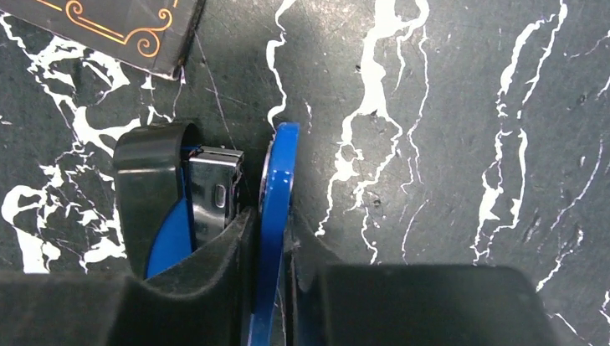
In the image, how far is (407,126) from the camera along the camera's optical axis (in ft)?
0.476

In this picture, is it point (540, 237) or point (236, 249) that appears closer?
point (236, 249)

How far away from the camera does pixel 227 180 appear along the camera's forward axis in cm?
12.5

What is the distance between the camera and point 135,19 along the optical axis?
11.7 centimetres

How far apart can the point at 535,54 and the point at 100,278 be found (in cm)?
15.9

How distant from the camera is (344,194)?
15.3 cm

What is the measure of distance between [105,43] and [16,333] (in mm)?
115

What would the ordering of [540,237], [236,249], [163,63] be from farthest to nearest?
[540,237], [163,63], [236,249]

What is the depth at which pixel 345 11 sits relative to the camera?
129mm

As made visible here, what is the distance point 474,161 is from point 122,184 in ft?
0.443

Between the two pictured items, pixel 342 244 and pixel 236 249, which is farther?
pixel 342 244

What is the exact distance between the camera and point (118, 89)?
132 mm

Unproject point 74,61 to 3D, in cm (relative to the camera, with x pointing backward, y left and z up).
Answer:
(-12.8, 8.5, 4.1)

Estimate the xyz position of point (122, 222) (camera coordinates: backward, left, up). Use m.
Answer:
(-0.124, 0.064, -0.017)

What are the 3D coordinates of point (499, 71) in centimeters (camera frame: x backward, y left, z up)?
(-14.0, -7.4, 3.8)

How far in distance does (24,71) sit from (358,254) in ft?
0.497

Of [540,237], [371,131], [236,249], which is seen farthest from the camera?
[540,237]

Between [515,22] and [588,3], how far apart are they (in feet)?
0.086

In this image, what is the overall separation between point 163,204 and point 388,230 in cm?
9.4

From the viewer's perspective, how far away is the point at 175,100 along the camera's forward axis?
0.136m

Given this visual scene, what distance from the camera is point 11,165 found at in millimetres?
139

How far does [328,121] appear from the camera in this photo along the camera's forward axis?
5.60 inches

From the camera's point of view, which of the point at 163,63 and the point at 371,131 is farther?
the point at 371,131
